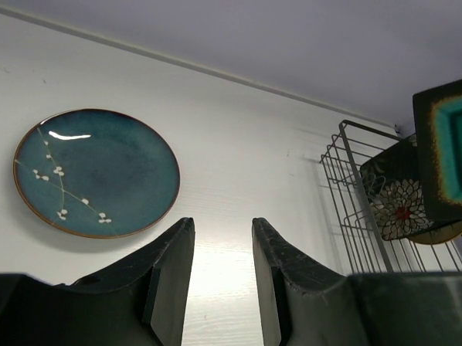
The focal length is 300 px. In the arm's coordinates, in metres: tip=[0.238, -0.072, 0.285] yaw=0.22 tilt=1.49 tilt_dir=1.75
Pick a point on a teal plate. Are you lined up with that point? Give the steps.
Teal plate: pixel (96, 171)
Spot straight below the gripper: (135, 321)
Error right in the image ~ -0.086 m
Error up in the image ~ 0.188 m
Image right, in the arm's axes = (cos(yaw), sin(yaw)) = (cos(0.22), sin(0.22)) = (0.976, 0.218)
Image up, in the arm's axes = (-sin(yaw), cos(yaw)) = (-0.218, 0.976)
Move = error right * image right + error up * image up = -0.086 * (0.976, 0.218) + 0.188 * (-0.218, 0.976) = (-0.125, 0.165) m
Target = tip + move = (0.238, -0.072) + (-0.125, 0.165) = (0.113, 0.093) m
Distance to move = sqrt((-0.125)**2 + 0.165**2) = 0.207 m
Lined up (within 0.02 m)? 0.207 >= 0.02, so no
